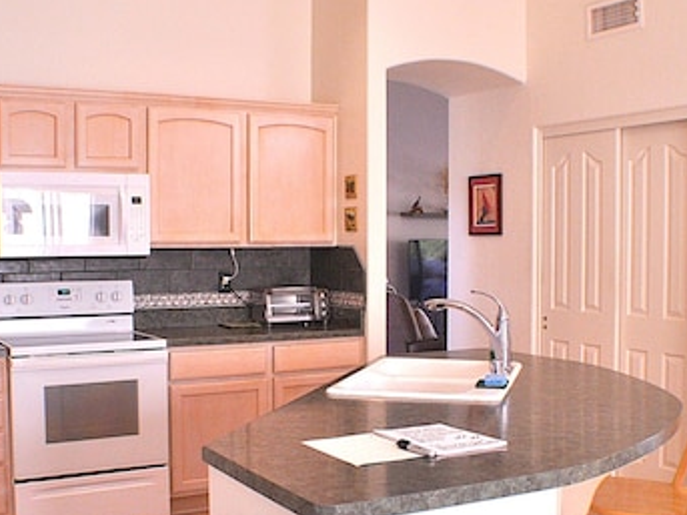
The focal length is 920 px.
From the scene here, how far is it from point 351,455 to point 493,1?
3857 mm

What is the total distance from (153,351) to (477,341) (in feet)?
8.04

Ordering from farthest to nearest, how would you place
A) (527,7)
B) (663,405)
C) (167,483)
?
(527,7) > (167,483) > (663,405)

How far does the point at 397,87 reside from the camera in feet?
31.5

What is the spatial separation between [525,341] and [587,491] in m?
3.09

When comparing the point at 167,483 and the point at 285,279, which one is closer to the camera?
the point at 167,483

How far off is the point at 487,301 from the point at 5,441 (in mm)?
2951

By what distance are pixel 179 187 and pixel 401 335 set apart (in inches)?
149

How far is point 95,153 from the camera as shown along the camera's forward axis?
4.58 metres

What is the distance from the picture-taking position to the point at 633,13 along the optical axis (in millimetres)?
4639

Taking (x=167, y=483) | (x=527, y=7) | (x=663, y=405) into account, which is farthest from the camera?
(x=527, y=7)

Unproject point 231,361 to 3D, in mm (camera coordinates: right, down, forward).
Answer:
(-566, 525, 4604)

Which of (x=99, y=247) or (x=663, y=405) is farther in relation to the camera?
(x=99, y=247)

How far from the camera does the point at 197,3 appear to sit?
17.2 feet

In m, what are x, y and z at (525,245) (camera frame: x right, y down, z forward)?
(1.07, -0.07, 5.41)

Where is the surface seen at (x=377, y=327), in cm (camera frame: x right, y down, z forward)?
(19, 39, 504)

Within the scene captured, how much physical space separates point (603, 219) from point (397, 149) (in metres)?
4.65

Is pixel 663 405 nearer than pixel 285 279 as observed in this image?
Yes

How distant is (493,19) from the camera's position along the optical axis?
5.25 metres

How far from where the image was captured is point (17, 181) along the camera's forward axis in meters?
4.34

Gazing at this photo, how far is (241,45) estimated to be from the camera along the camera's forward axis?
5.35 meters

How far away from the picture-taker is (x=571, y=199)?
16.8ft

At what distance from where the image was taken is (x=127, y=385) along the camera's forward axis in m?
4.28
